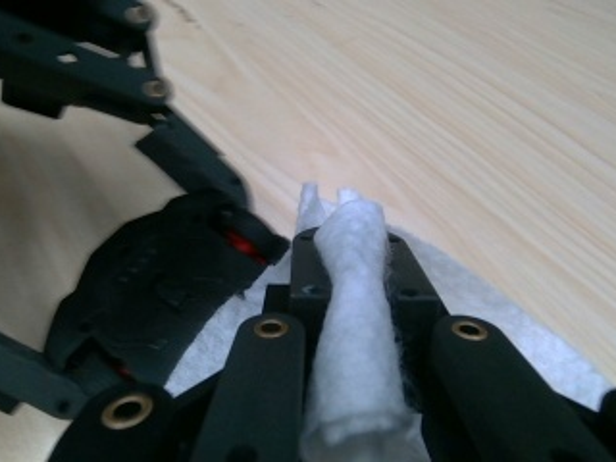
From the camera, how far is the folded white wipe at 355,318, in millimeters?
74 mm

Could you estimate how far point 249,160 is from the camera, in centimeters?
19.2 cm

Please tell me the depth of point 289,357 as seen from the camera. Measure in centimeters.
6.2 cm

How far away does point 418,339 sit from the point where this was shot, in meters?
0.075 m

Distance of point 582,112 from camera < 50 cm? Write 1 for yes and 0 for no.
1

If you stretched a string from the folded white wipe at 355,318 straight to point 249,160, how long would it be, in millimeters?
133 mm

